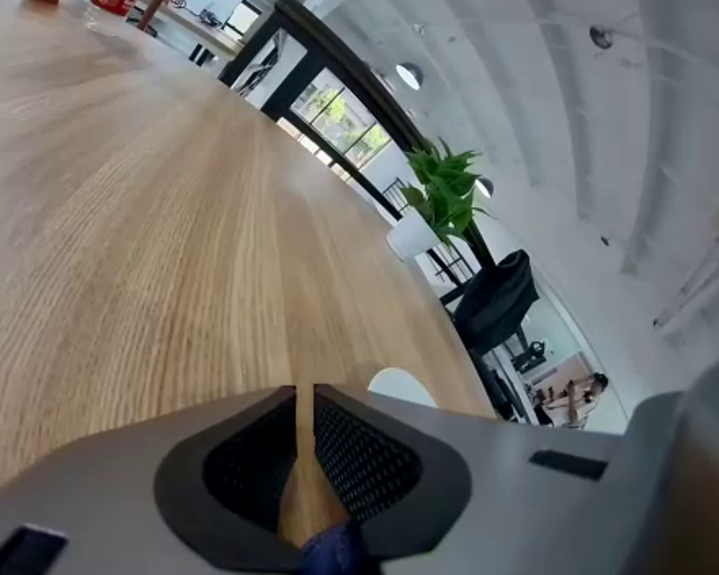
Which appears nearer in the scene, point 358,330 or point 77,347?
point 77,347

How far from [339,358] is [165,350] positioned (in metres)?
0.12

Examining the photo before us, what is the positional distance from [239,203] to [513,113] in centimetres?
552.3

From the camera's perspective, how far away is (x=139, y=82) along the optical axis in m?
0.14

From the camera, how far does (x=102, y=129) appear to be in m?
0.09

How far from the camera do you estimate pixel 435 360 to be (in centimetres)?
35.6

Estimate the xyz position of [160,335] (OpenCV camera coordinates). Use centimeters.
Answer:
(-7.9, 2.2, 7.9)

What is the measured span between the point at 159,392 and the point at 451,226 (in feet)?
1.82

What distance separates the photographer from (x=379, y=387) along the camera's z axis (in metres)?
0.18

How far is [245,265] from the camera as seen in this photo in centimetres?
14.6

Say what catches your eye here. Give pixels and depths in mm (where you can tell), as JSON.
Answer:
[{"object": "plate", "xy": [401, 386], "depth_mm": 209}, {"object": "cloth", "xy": [330, 567]}]

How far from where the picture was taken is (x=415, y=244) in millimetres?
548

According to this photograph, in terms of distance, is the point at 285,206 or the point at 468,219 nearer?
the point at 285,206

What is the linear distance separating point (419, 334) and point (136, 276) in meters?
0.35

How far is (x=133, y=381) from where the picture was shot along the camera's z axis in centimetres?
6.2

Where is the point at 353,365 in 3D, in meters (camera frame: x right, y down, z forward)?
(-0.003, 0.059, 0.185)

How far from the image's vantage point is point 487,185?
5.15 metres

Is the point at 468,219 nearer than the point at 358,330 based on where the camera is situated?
No
